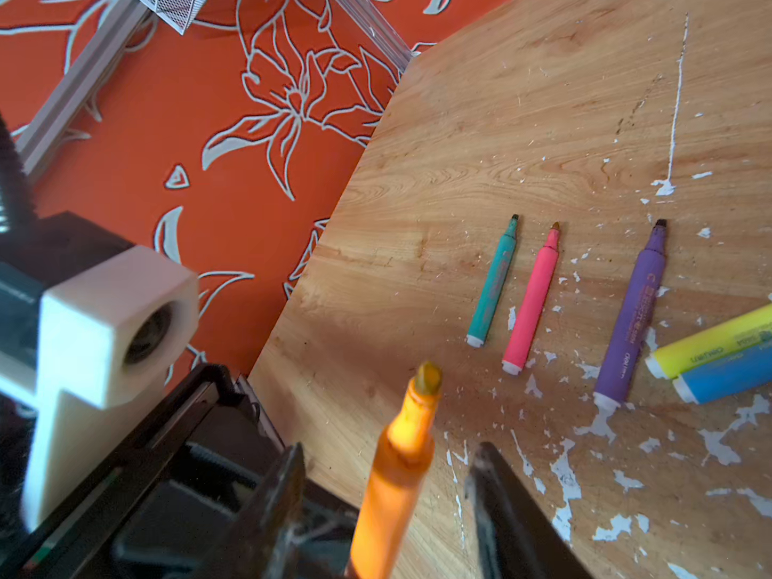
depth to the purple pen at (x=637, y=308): 8.7 inches.
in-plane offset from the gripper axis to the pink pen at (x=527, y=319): 4.3 inches to the right, 3.0 inches down.
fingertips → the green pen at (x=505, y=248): 10.3 inches.
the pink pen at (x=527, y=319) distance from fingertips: 8.3 inches.
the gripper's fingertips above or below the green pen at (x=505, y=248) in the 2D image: Below.
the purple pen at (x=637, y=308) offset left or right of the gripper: 6.2 inches to the right.
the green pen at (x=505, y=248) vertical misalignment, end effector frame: 2.1 inches down.
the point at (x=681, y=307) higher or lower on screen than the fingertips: Higher.
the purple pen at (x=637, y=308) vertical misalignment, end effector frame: 1.5 inches down.
